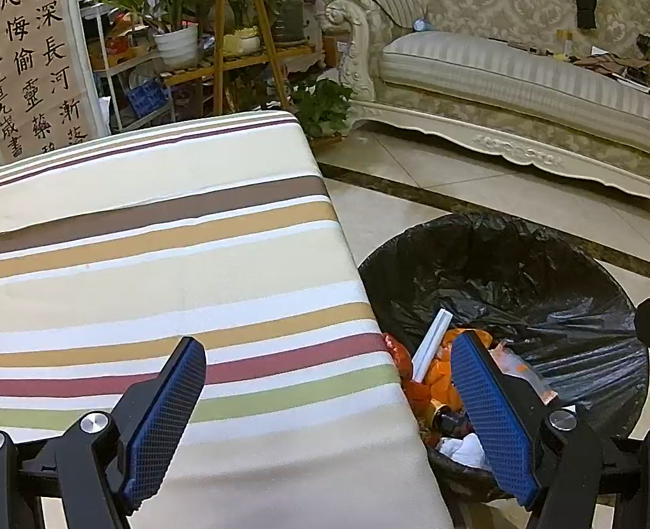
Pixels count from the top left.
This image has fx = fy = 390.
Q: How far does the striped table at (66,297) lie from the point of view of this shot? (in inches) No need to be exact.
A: around 9 inches
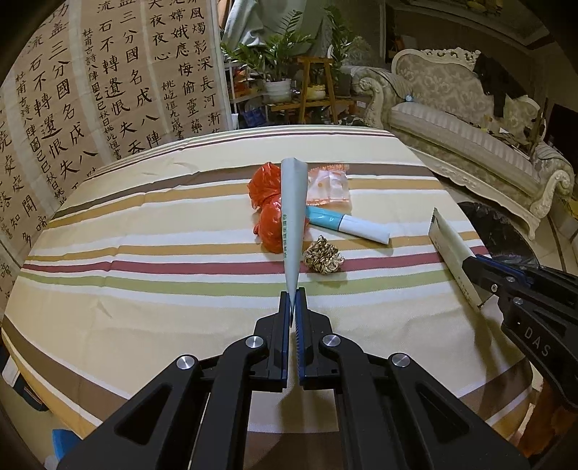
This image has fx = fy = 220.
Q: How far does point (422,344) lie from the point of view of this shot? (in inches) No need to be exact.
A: around 5 inches
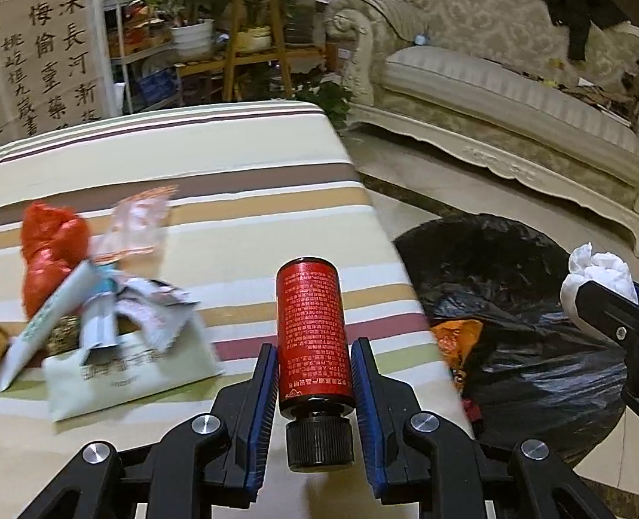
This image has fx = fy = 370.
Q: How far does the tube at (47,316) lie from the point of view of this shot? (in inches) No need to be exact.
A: around 6 inches
